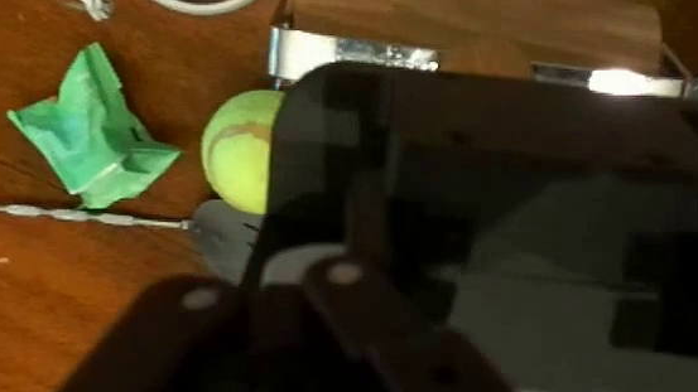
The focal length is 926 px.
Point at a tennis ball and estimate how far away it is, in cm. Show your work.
Position in the image: (242, 150)
Opposite edges: (229, 204), (245, 91)
Apparent span = √((245 - 229)² + (204 - 91)²) = 114 px
Real span ≈ 5.6 cm
Distance from the camera = focal length × real span / apparent span = 926 × 5.6 / 114 = 45.5 cm
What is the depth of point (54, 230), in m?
0.535
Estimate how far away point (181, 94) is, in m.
0.505
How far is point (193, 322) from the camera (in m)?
0.111
